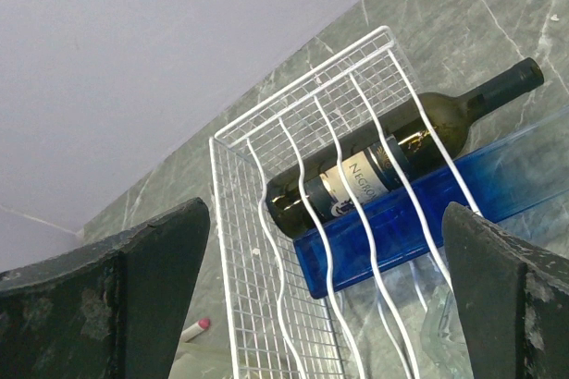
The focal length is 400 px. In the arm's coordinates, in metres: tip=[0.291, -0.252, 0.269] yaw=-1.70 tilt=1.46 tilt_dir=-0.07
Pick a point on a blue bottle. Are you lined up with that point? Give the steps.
Blue bottle: at (559, 152)
Going straight down, the gripper lands at: (469, 320)
Offset right in the picture: about 0.099 m
Offset up in the picture: about 0.103 m
Picture right, in the arm's axes = (cos(yaw), sin(yaw)) = (cos(-1.70), sin(-1.70)) = (-0.129, -0.992)
Picture up, in the arm's axes = (-sin(yaw), cos(yaw)) = (0.992, -0.129)
Move = offset right * picture right + offset up * picture up = 0.099 * (-0.129, -0.992) + 0.103 * (0.992, -0.129) = (0.089, -0.111) m
Goal = tip + move = (0.291, -0.252) + (0.089, -0.111) = (0.380, -0.363) m
Length of the move = sqrt(0.089^2 + (-0.111)^2) = 0.142 m
Lined up (within 0.02 m)? 0.142 >= 0.02, so no
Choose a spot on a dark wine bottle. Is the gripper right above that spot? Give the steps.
Dark wine bottle: at (452, 111)
Going straight down, the gripper lands at: (469, 320)
Offset right in the picture: about 0.025 m (measured parallel to the ground, though from here the point appears left of the landing spot)
Offset up in the picture: about 0.172 m
Picture right, in the arm's axes = (cos(yaw), sin(yaw)) = (cos(-1.70), sin(-1.70)) = (-0.129, -0.992)
Picture up, in the arm's axes = (-sin(yaw), cos(yaw)) = (0.992, -0.129)
Move = offset right * picture right + offset up * picture up = 0.025 * (-0.129, -0.992) + 0.172 * (0.992, -0.129) = (0.167, -0.047) m
Goal = tip + move = (0.291, -0.252) + (0.167, -0.047) = (0.458, -0.299) m
Length of the move = sqrt(0.167^2 + (-0.047)^2) = 0.173 m
Lined up (within 0.02 m)? 0.173 >= 0.02, so no
